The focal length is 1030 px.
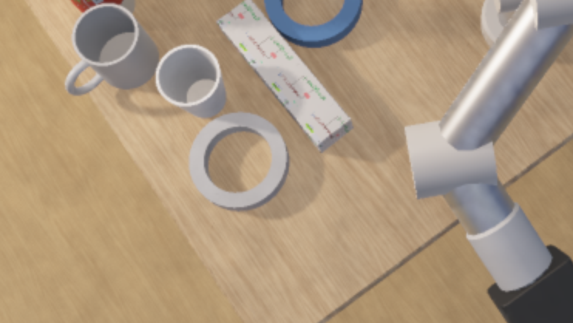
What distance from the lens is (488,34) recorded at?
45.42 inches

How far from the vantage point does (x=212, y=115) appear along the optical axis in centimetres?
120.5

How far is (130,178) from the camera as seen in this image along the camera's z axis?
6.250 feet

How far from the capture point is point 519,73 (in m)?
0.841

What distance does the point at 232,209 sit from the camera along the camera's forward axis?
1.174 metres

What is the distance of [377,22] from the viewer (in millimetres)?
1210

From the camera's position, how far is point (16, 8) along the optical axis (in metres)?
2.012

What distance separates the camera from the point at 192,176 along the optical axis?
1174mm

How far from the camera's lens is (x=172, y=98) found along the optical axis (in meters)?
1.157
